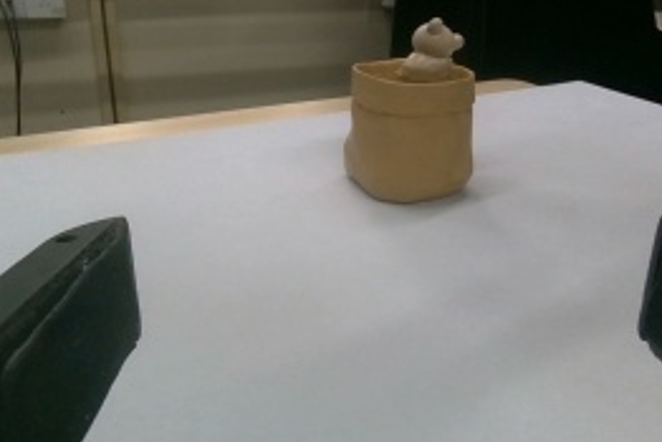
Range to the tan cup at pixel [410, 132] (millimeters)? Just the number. 322
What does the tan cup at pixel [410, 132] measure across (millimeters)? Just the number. 74
